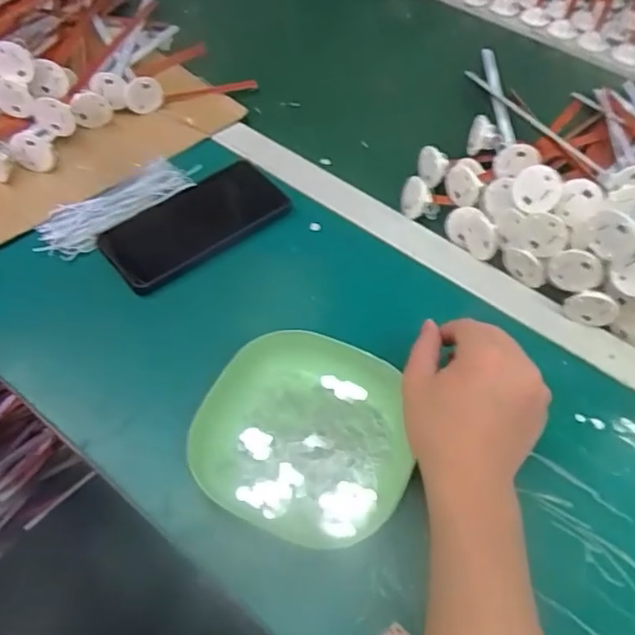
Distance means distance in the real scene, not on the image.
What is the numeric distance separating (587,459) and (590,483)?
0.02 meters

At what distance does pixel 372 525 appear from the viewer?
381mm

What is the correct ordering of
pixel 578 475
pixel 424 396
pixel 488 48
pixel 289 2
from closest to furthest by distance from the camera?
1. pixel 424 396
2. pixel 578 475
3. pixel 488 48
4. pixel 289 2

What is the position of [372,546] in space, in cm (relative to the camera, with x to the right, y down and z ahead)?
(3.5, 14.6, 37.5)

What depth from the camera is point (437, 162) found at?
0.56 m

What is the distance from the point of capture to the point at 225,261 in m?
0.50

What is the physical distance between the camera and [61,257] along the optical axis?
0.49m

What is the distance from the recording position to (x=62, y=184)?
0.54 metres

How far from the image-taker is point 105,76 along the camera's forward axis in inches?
21.97

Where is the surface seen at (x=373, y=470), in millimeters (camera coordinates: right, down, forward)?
(38, 103, 396)

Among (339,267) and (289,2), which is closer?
(339,267)

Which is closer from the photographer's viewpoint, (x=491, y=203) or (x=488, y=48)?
(x=491, y=203)

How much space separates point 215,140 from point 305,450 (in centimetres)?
33.2

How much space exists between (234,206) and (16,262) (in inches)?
7.31

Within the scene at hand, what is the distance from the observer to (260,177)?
541mm

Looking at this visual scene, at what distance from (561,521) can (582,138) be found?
15.46 inches

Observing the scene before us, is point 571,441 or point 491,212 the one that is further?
point 491,212

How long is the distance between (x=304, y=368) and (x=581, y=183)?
26.1 cm

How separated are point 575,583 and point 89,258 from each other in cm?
42.8

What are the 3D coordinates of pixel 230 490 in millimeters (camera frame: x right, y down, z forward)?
(-58, 115, 391)

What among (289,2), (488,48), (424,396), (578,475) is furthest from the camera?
(289,2)

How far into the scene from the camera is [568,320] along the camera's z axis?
485mm

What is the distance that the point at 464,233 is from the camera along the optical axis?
52.5 centimetres
